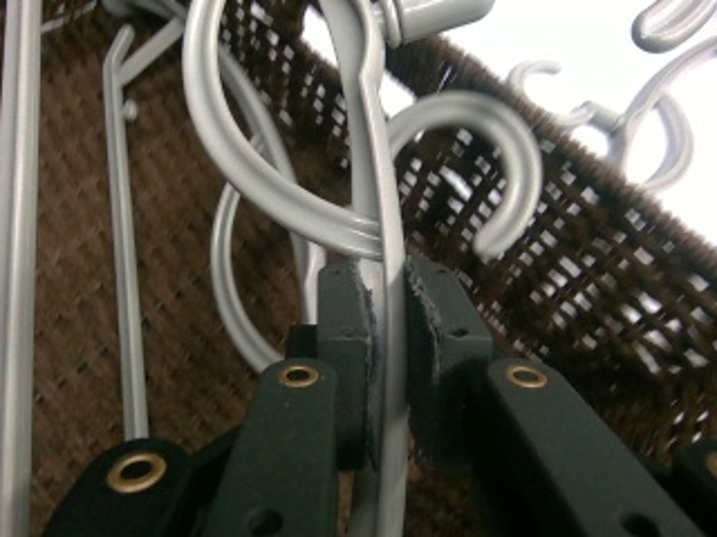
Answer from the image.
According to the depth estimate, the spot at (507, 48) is thirty-seven centimetres from the camera.
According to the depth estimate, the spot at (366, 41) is thirteen centimetres from the camera.
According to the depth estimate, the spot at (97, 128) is twenty-six centimetres from the camera.
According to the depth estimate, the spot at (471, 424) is eight centimetres from the camera.
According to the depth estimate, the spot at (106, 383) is twenty-one centimetres from the camera.
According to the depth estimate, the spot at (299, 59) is twenty-four centimetres from the camera.
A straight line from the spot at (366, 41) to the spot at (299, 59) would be twelve centimetres long.
